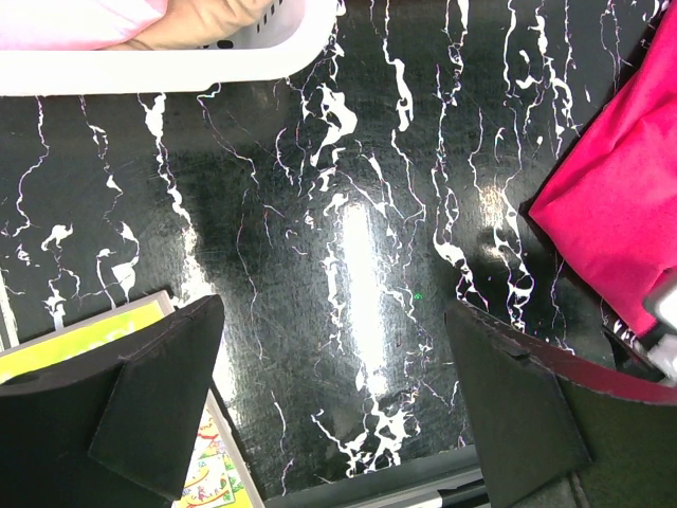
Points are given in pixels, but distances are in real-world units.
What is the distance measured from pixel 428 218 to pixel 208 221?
6.61 inches

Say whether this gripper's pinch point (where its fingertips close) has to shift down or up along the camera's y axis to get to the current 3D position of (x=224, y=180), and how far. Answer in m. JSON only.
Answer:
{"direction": "up", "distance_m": 0.074}

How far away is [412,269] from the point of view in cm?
33.1

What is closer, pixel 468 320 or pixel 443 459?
pixel 468 320

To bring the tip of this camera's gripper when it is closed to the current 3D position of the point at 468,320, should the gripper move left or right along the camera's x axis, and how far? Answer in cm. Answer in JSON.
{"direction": "right", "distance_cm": 4.2}

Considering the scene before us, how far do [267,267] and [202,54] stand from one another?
0.157 meters

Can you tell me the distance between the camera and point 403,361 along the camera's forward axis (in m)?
0.340

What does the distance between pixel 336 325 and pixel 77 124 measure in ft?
0.740

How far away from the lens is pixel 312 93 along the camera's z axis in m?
0.296

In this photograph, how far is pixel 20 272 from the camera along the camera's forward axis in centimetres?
26.8

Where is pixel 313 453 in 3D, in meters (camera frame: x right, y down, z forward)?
(-0.021, 0.158, 0.332)

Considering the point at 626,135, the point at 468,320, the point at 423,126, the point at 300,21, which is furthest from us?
the point at 626,135

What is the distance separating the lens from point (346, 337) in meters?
0.326

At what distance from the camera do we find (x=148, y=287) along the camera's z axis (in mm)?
287

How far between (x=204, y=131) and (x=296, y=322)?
152 millimetres

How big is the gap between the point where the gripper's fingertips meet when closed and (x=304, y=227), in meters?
0.165

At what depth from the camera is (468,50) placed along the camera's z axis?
0.319 meters

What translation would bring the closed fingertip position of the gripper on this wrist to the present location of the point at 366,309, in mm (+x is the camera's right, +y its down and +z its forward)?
(23, 22, 177)

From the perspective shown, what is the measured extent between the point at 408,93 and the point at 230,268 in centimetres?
18.8

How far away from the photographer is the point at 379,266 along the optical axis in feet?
1.064

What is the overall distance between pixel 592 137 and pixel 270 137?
0.867 ft

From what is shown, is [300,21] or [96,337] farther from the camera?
[96,337]

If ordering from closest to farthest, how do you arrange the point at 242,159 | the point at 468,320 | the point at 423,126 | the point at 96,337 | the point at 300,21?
the point at 468,320, the point at 300,21, the point at 96,337, the point at 242,159, the point at 423,126

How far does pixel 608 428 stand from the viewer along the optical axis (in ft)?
0.204

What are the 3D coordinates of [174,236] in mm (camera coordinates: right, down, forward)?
(-116, -15, 287)

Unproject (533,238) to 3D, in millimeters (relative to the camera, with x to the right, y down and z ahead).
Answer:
(167, -17, 354)

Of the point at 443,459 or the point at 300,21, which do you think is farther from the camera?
the point at 443,459
